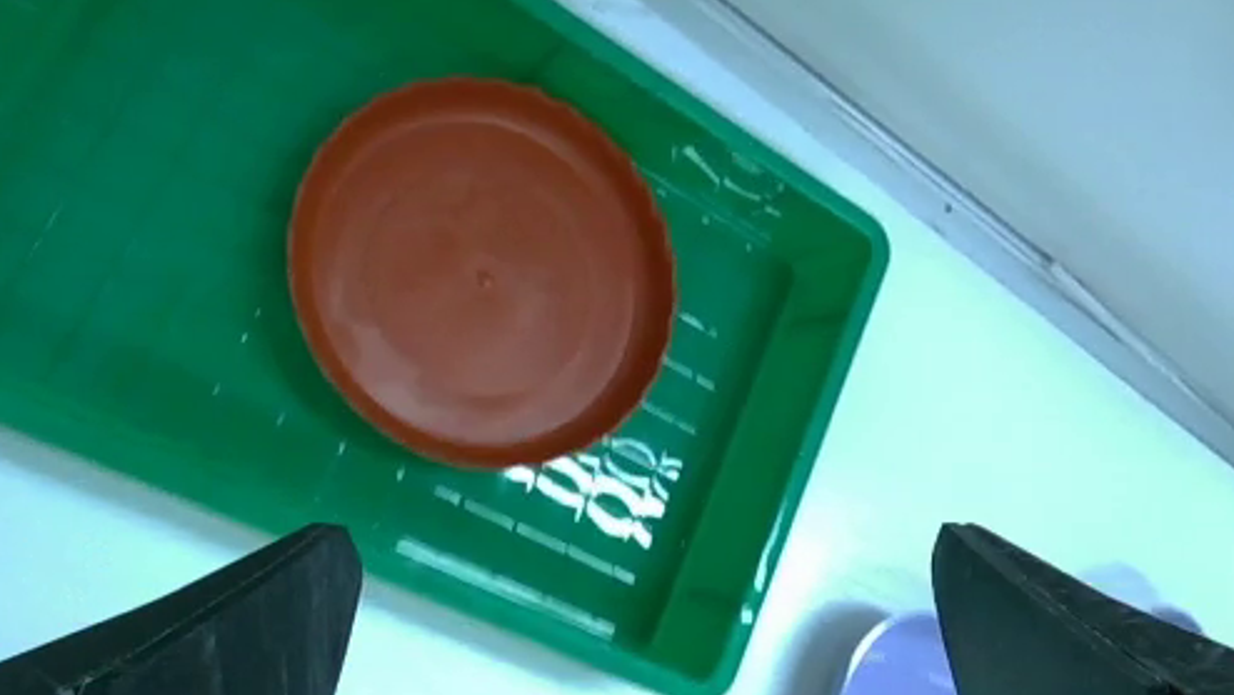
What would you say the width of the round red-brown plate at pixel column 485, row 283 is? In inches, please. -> 6.7 in
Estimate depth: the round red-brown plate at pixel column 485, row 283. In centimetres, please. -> 44.1 cm
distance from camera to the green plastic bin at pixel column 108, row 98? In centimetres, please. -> 38.5 cm
